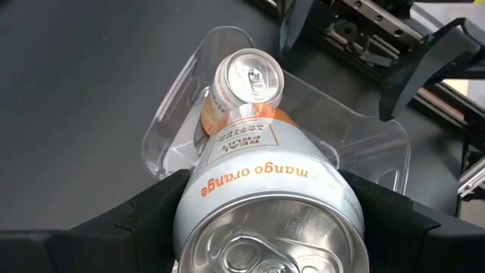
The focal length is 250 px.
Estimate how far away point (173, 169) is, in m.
0.304
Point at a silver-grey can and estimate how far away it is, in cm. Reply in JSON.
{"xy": [270, 217], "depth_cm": 7.1}
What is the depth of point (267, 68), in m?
0.224
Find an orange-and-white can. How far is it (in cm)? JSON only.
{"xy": [248, 83], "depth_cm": 21.8}
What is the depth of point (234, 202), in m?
0.066
